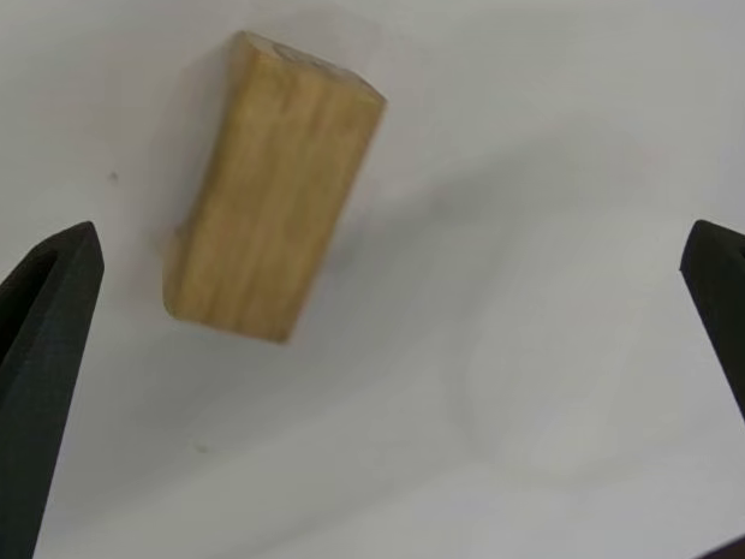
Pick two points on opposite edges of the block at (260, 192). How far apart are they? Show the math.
Actual size ≈ 2.9 cm
Endpoints: (205, 173), (338, 219)
Apparent size = √((338 - 205)² + (219 - 173)²) = 141 px
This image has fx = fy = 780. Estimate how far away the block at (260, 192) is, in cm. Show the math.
Distance = focal length · actual size / apparent size = 780 · 2.9 / 141 = 16.0 cm
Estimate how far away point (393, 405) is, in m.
0.231
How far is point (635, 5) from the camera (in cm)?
19.3
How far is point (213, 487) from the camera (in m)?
0.229
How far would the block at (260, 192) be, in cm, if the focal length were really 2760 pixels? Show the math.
Distance = focal length · actual size / apparent size = 2760 · 2.9 / 141 = 56.8 cm
